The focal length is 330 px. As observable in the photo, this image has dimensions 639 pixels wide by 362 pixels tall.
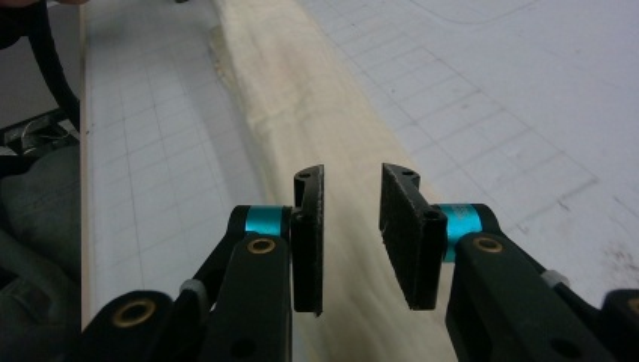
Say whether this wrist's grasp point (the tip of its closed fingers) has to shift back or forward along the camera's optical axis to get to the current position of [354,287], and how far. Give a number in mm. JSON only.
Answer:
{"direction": "forward", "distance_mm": 29}

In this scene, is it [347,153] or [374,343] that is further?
[347,153]

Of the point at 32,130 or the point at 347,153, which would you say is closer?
the point at 347,153

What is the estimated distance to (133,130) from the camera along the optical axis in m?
0.228

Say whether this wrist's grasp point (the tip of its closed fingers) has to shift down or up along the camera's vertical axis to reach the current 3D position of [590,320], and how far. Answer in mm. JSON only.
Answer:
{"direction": "down", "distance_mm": 17}

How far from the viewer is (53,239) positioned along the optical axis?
0.992ft

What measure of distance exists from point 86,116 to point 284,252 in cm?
25.7

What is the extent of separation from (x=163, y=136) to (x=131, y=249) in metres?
0.082

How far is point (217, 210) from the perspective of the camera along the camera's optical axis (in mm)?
176

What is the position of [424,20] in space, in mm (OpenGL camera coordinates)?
(82, 124, -253)

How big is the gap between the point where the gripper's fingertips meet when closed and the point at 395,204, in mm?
25

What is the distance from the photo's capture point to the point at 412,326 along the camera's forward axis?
12.9cm

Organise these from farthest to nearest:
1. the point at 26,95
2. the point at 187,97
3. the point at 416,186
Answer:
the point at 26,95
the point at 187,97
the point at 416,186

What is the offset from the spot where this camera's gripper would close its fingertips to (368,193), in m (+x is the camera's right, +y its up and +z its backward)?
(0.016, 0.000, -0.056)

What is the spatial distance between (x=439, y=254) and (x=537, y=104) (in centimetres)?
16.1

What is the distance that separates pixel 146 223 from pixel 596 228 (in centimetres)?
21.7

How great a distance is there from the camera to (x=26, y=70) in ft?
4.982

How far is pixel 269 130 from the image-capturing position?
0.200 meters

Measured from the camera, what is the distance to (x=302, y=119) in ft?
0.662

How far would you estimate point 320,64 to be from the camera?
0.229 m

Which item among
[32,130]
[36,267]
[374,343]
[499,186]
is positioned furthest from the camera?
[32,130]

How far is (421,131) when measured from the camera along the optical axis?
0.187m

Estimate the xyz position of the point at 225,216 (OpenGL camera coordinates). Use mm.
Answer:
(-50, -19, -173)

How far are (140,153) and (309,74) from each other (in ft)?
0.404

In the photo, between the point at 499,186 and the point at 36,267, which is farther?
the point at 36,267

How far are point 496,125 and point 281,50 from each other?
15.3 cm

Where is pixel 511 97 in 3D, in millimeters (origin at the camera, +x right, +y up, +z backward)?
(114, 49, -192)
